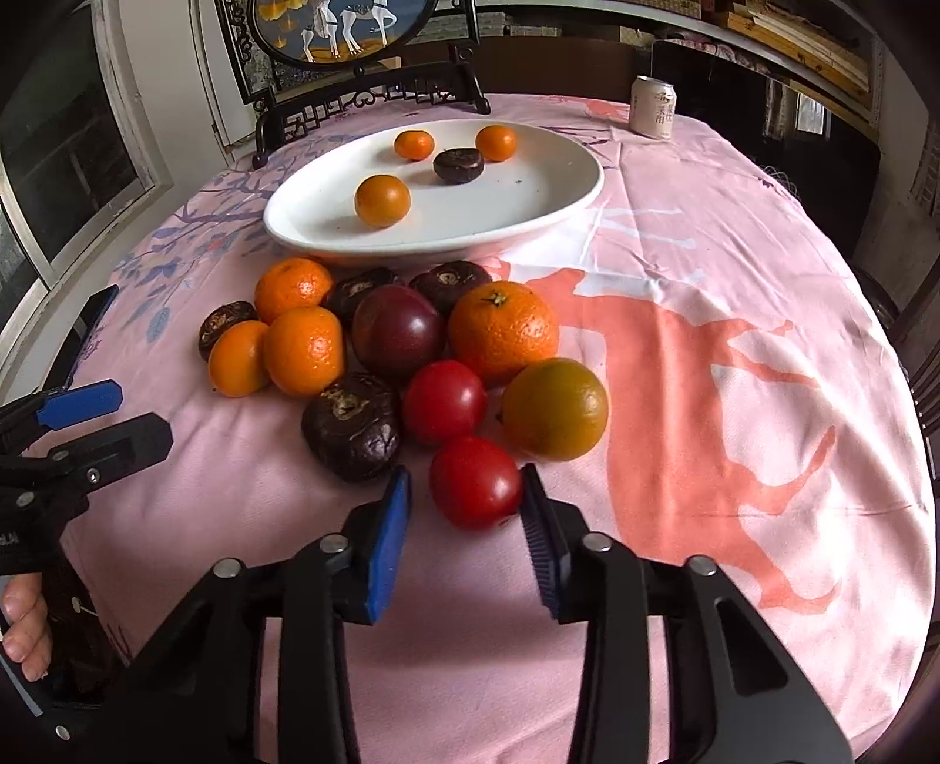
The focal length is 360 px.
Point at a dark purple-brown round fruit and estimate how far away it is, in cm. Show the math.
Pixel: (399, 332)
Edge pixels: (361, 363), (429, 302)
Apparent size = √((429 - 361)² + (363 - 302)²) = 91 px
Physical size ≈ 3.6 cm
Distance = focal length × physical size / apparent size = 360 × 3.6 / 91 = 14.2 cm
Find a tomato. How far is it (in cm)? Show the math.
Pixel: (474, 478)
Edge pixels: (457, 438), (492, 526)
Apparent size = √((492 - 457)² + (526 - 438)²) = 95 px
Physical size ≈ 3.0 cm
Distance = focal length × physical size / apparent size = 360 × 3.0 / 95 = 11.4 cm
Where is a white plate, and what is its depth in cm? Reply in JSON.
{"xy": [553, 176], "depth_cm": 24.7}
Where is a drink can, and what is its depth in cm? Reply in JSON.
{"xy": [657, 123], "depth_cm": 34.1}
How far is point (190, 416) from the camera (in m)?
0.157
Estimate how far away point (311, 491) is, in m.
0.130
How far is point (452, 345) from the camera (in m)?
0.139
